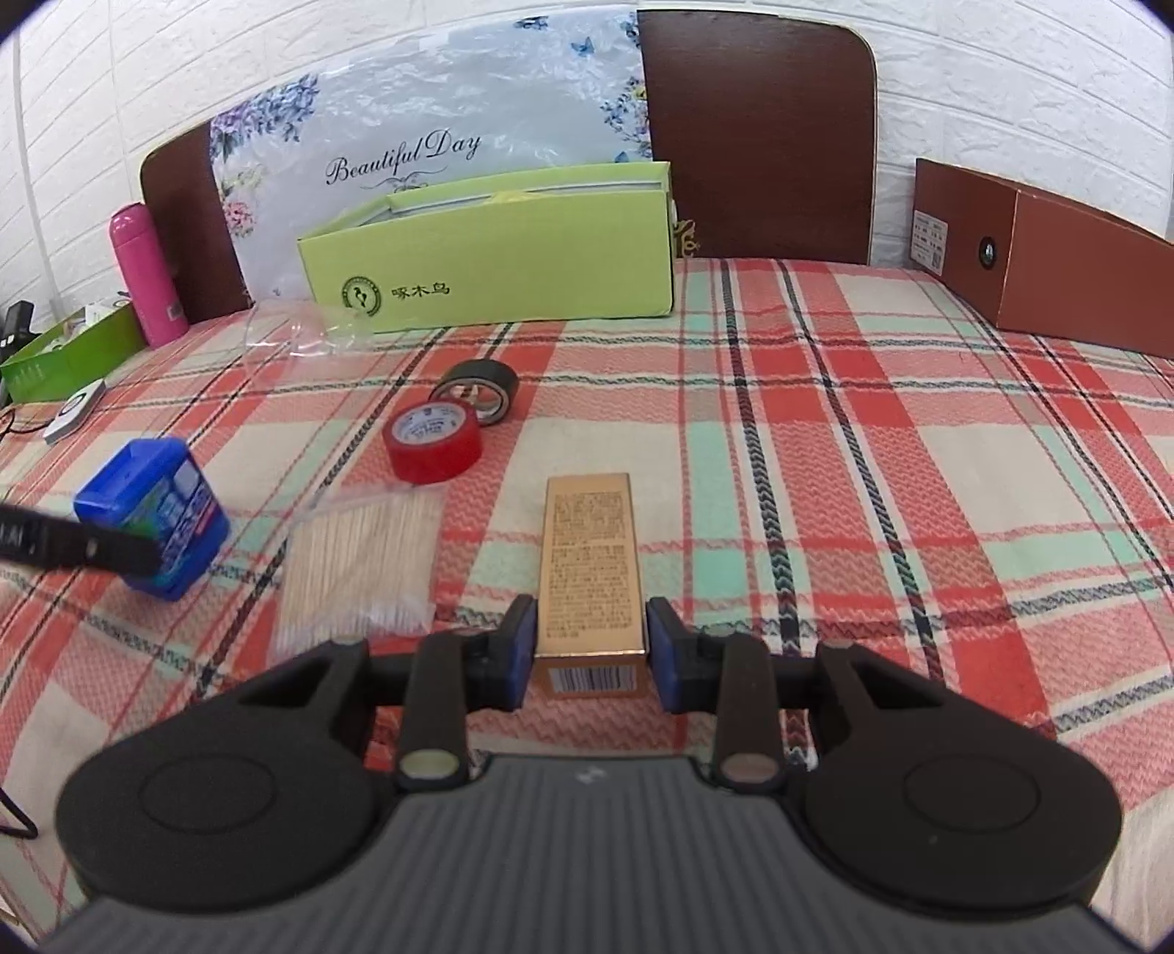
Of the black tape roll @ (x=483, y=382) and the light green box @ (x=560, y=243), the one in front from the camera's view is the black tape roll.
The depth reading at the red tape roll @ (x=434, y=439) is 0.237 meters.
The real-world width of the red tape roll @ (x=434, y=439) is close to 0.043 meters.
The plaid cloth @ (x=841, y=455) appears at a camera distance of 0.232 meters.
